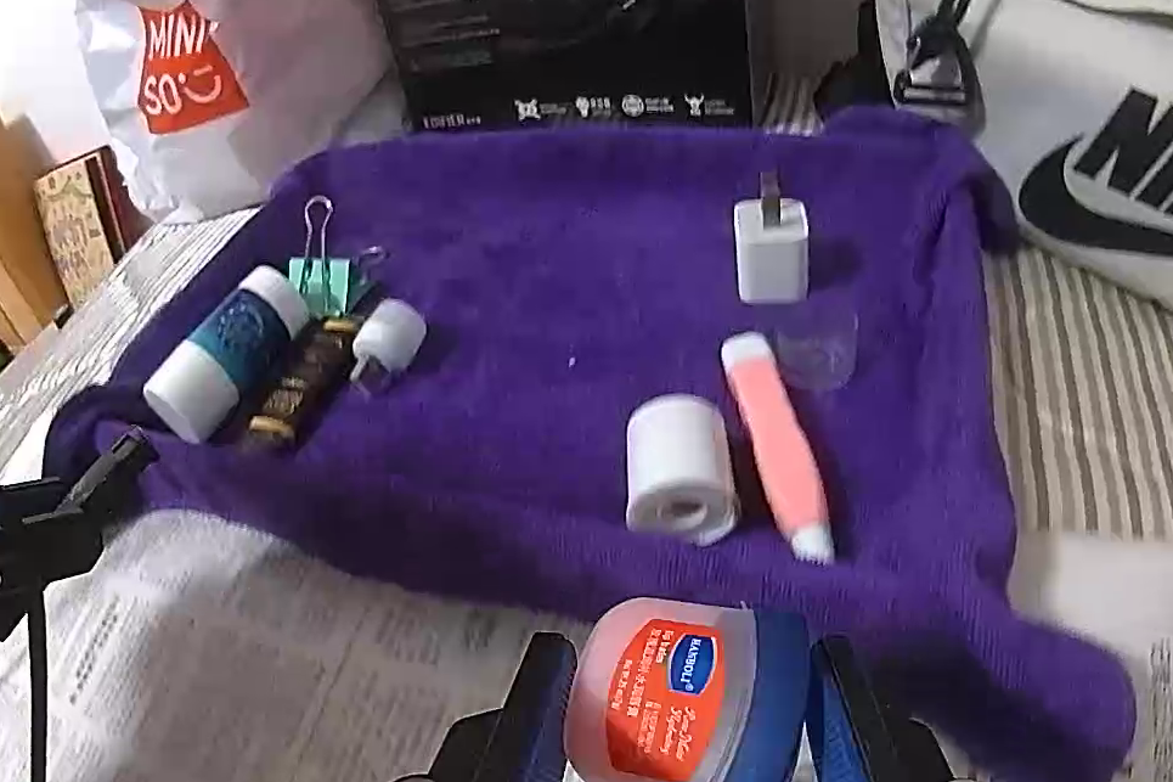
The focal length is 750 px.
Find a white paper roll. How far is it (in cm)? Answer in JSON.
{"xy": [678, 442], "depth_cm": 19.7}
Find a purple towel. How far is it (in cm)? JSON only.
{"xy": [570, 265], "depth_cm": 30.1}
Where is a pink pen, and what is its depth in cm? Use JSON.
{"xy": [787, 463], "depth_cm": 20.8}
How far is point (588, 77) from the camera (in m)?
0.364
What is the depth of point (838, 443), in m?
0.226
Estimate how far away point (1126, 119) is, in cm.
20.9
